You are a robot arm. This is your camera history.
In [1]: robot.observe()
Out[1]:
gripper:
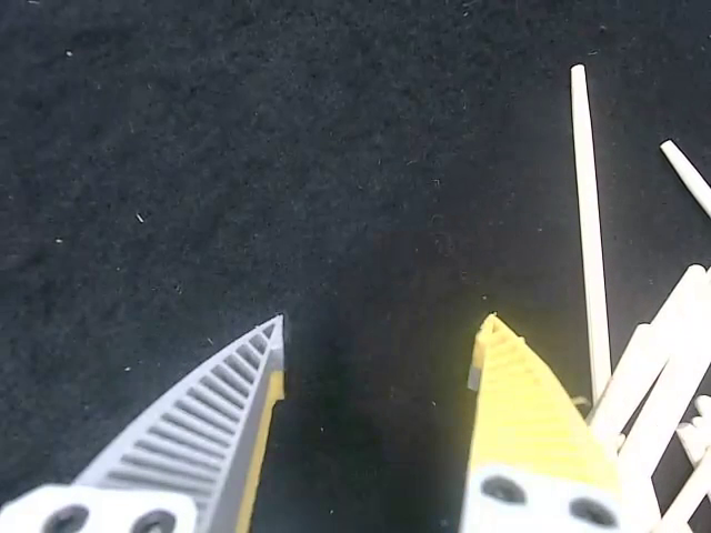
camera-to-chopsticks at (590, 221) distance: 176 millimeters
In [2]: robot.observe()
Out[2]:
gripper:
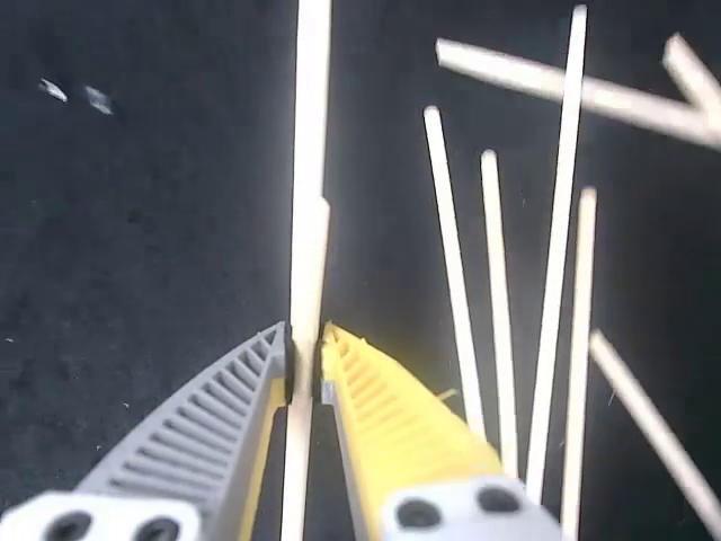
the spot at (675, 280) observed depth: 190 millimeters
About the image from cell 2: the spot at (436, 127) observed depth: 189 millimeters
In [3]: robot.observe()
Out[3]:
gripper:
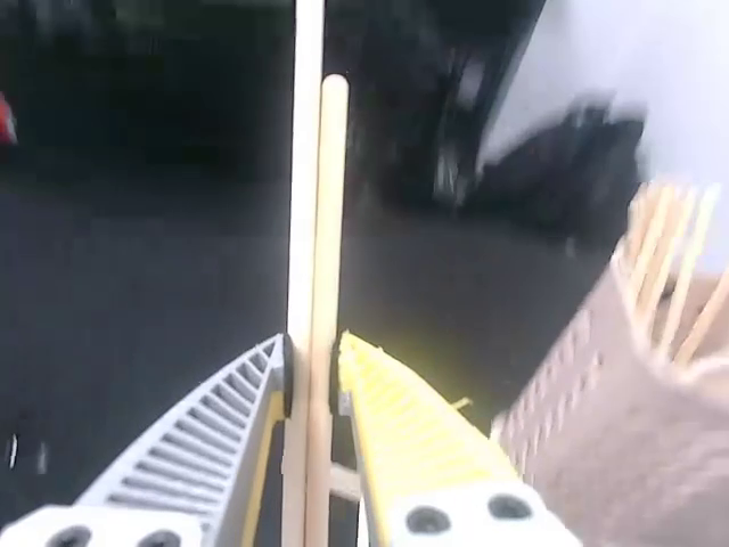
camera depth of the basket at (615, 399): 225 millimeters
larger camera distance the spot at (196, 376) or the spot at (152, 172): the spot at (152, 172)
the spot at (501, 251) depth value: 475 millimeters
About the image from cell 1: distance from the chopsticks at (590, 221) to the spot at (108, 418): 164 millimeters
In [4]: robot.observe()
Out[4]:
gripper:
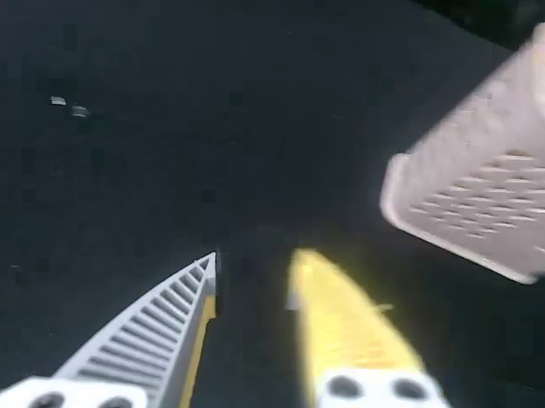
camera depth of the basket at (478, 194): 254 millimeters
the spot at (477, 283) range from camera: 326 millimeters
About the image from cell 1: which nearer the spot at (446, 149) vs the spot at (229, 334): the spot at (229, 334)
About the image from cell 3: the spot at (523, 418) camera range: 311 millimeters
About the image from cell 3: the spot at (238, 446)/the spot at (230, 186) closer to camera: the spot at (238, 446)
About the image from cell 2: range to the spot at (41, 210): 203 millimeters
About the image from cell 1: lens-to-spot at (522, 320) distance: 164 millimeters
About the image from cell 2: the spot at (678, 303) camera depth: 191 millimeters
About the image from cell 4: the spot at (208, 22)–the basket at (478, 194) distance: 267 millimeters
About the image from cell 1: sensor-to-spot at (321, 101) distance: 166 millimeters
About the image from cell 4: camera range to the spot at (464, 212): 277 millimeters
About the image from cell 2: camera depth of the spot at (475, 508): 74 millimeters
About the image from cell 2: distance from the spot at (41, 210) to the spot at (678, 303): 247 millimeters
